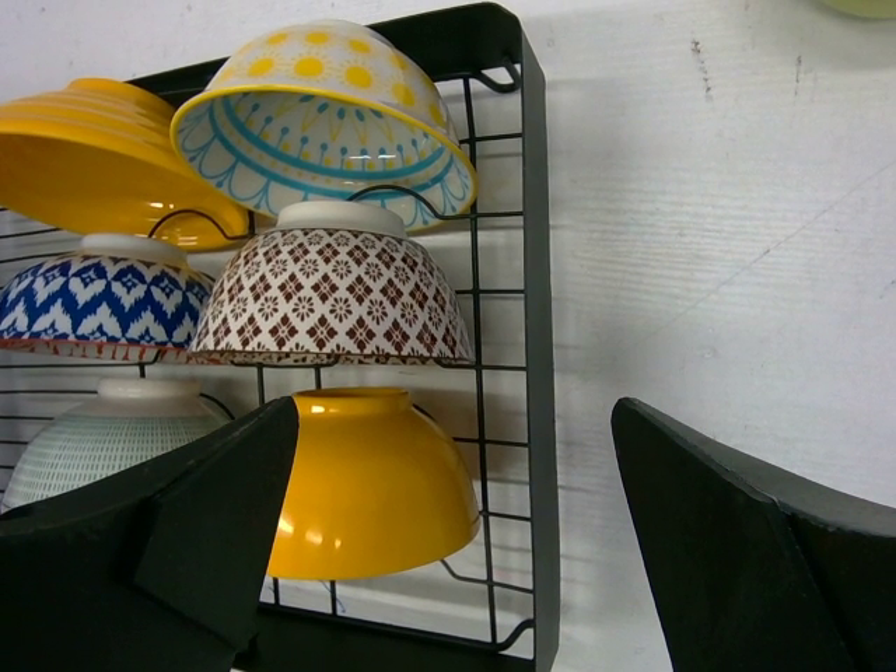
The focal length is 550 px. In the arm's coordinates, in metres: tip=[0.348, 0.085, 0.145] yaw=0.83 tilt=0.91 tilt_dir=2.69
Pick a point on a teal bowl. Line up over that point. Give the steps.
Teal bowl: pixel (98, 441)
Going straight down, the gripper lands at: (540, 379)
Gap right in the image ≈ -0.178 m
Gap up in the image ≈ -0.027 m
Image right, in the arm's axes = (cos(yaw), sin(yaw)) = (cos(0.83), sin(0.83)) = (0.675, 0.738)
Image up, in the arm's axes = (-sin(yaw), cos(yaw)) = (-0.738, 0.675)
Move = gap right * image right + gap up * image up = -0.178 * (0.675, 0.738) + (-0.027) * (-0.738, 0.675) = (-0.100, -0.150) m
New position = tip + move = (0.348, 0.085) + (-0.100, -0.150) = (0.248, -0.065) m
Distance to move = sqrt((-0.100)^2 + (-0.150)^2) = 0.180 m
Already lined up (within 0.02 m)? 0.180 >= 0.02, so no
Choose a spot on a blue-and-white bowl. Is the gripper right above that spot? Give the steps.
Blue-and-white bowl: pixel (98, 300)
Going straight down, the gripper lands at: (540, 379)
Gap right in the image ≈ -0.167 m
Gap up in the image ≈ 0.034 m
Image right, in the arm's axes = (cos(yaw), sin(yaw)) = (cos(0.83), sin(0.83)) = (0.675, 0.738)
Image up, in the arm's axes = (-sin(yaw), cos(yaw)) = (-0.738, 0.675)
Move = gap right * image right + gap up * image up = -0.167 * (0.675, 0.738) + 0.034 * (-0.738, 0.675) = (-0.138, -0.100) m
New position = tip + move = (0.348, 0.085) + (-0.138, -0.100) = (0.210, -0.015) m
Distance to move = sqrt((-0.138)^2 + (-0.100)^2) = 0.170 m
Lined up (within 0.02 m)? 0.170 >= 0.02, so no
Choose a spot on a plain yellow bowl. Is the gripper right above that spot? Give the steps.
Plain yellow bowl: pixel (371, 490)
Going straight down, the gripper lands at: (540, 379)
Gap right in the image ≈ -0.043 m
Gap up in the image ≈ -0.035 m
Image right, in the arm's axes = (cos(yaw), sin(yaw)) = (cos(0.83), sin(0.83)) = (0.675, 0.738)
Image up, in the arm's axes = (-sin(yaw), cos(yaw)) = (-0.738, 0.675)
Move = gap right * image right + gap up * image up = -0.043 * (0.675, 0.738) + (-0.035) * (-0.738, 0.675) = (-0.003, -0.055) m
New position = tip + move = (0.348, 0.085) + (-0.003, -0.055) = (0.345, 0.030) m
Distance to move = sqrt((-0.003)^2 + (-0.055)^2) = 0.055 m
Lined up (within 0.02 m)? 0.055 >= 0.02, so no
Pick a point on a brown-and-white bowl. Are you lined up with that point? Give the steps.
Brown-and-white bowl: pixel (329, 300)
Going straight down, the gripper lands at: (540, 379)
Gap right in the image ≈ -0.050 m
Gap up in the image ≈ 0.032 m
Image right, in the arm's axes = (cos(yaw), sin(yaw)) = (cos(0.83), sin(0.83)) = (0.675, 0.738)
Image up, in the arm's axes = (-sin(yaw), cos(yaw)) = (-0.738, 0.675)
Move = gap right * image right + gap up * image up = -0.050 * (0.675, 0.738) + 0.032 * (-0.738, 0.675) = (-0.057, -0.015) m
New position = tip + move = (0.348, 0.085) + (-0.057, -0.015) = (0.291, 0.070) m
Distance to move = sqrt((-0.057)^2 + (-0.015)^2) = 0.059 m
Lined up (within 0.02 m)? 0.059 >= 0.02, so no
